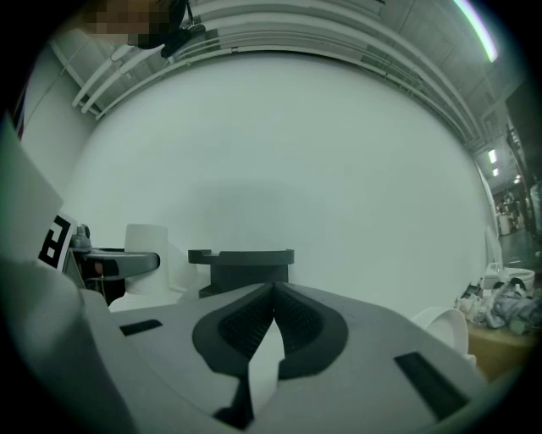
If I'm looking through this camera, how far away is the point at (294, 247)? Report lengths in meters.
0.272 meters
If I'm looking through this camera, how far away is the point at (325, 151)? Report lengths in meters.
0.336 meters
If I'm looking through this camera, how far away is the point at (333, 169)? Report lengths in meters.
0.322 meters
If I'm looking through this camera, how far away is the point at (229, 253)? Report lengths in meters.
0.182 meters
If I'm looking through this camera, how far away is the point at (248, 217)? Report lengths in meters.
0.289 meters
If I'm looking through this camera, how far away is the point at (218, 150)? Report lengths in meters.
0.335 meters
